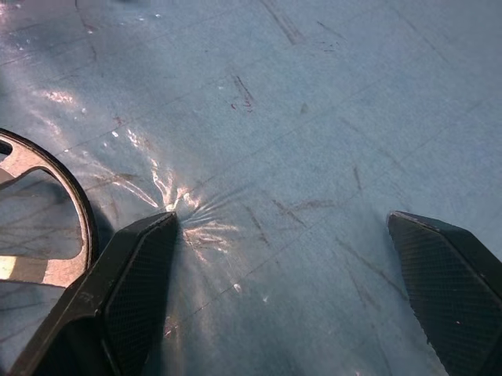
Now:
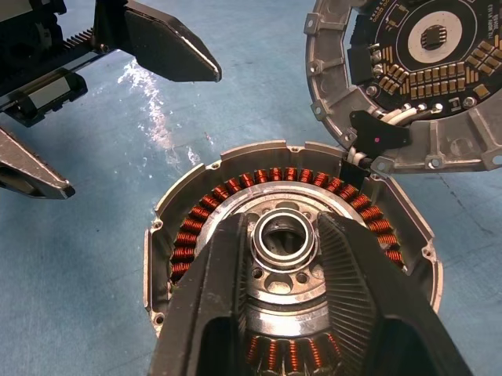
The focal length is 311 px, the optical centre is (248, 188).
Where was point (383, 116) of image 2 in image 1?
out of view
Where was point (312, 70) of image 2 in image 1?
out of view
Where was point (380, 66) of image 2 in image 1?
out of view
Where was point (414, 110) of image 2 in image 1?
out of view
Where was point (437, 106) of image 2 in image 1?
out of view
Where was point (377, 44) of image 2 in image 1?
out of view
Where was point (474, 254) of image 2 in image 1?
[64, 46]
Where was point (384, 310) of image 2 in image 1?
on the gripper
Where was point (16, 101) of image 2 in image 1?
out of view
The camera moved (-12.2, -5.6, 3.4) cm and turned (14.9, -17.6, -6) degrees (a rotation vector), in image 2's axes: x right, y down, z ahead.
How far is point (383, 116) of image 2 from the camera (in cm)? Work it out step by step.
Same point in image 1: out of view, so can't triangulate
Estimated depth ≈ 11.8 cm
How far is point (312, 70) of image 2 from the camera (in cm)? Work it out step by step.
Same point in image 1: out of view, so can't triangulate
Estimated depth ≈ 13.0 cm
